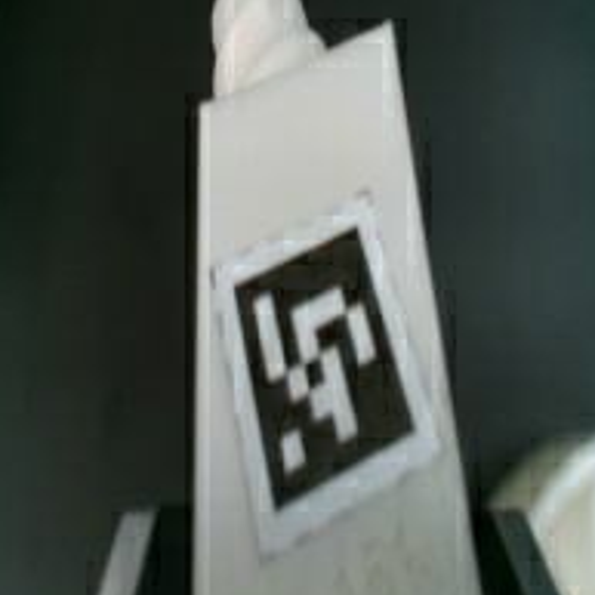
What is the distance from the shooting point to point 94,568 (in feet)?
0.524

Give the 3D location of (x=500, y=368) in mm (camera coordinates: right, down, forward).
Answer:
(71, 14, 172)

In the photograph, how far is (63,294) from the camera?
0.551 ft

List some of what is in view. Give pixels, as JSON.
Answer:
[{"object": "stool leg", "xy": [315, 285]}]

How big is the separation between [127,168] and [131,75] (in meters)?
0.020

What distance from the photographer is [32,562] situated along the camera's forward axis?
0.159 meters

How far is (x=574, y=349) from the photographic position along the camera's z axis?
174 millimetres

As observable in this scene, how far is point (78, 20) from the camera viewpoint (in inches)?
7.07

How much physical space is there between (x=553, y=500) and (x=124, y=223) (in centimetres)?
14.8

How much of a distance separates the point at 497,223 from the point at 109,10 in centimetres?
15.0

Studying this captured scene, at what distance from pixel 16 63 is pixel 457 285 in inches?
6.55

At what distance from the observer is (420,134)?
7.09 inches

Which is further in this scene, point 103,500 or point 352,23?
point 352,23

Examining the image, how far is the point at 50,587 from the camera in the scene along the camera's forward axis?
15.8 cm

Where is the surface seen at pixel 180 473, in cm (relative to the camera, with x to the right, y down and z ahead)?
(-3.9, 3.3, 16.4)

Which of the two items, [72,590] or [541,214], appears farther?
[541,214]

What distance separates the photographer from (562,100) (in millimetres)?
184
